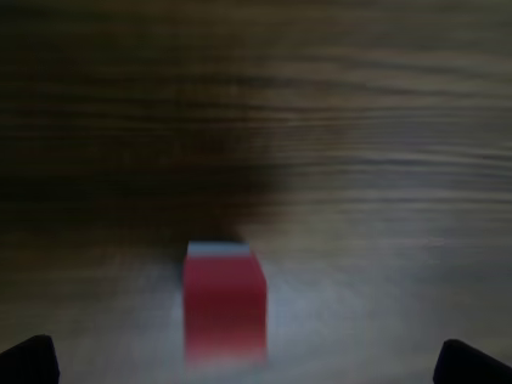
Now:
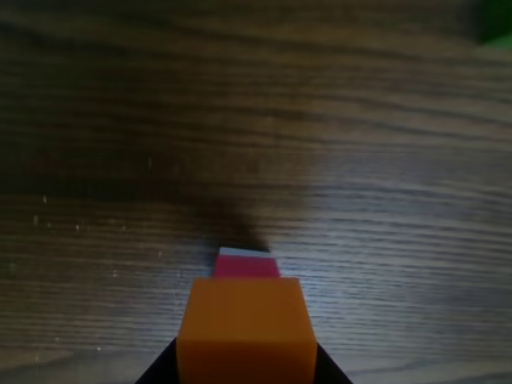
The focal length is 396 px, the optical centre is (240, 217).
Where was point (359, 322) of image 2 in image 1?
[351, 311]
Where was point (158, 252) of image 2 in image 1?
[116, 255]
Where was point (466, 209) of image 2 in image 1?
[458, 177]
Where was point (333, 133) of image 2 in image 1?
[308, 100]
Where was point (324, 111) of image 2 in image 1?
[296, 75]
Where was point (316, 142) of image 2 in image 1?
[290, 113]
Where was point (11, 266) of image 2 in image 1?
out of view
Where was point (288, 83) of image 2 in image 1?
[252, 44]
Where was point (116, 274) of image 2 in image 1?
[68, 286]
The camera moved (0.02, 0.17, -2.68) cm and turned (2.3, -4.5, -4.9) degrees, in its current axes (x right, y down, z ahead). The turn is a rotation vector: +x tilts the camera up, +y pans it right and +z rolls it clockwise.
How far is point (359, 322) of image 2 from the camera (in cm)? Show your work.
Match in image 1: (351, 311)
Lens distortion: small
Corrected for the turn = (351, 311) rotated by (-2.3, 4.5, 4.9) degrees = (377, 341)
Parallax in y = 341 - 322 = 19 px
Pixels from centre = 341 - 217 = 124 px
Depth = (focal length * move down - pixels from centre * move ahead) / parallax = (396 * 0.17 - 124 * (-2.68)) / 19 = (67.32 - (-332.32)) / 19 = 399.64 / 19 = 21.0 cm
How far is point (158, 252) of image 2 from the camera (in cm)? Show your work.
Match in image 1: (116, 255)
Lens distortion: small
Corrected for the turn = (116, 255) rotated by (-2.3, 4.5, 4.9) degrees = (146, 261)
Parallax in x = 146 - 158 = -12 px
Pixels from centre = 146 - 240 = -94 px
Depth = (focal length * move right - pixels from centre * move ahead) / parallax = (396 * 0.02 - (-94) * (-2.68)) / (-12) = (7.92 - 251.92) / (-12) = -244 / (-12) = 20.3 cm
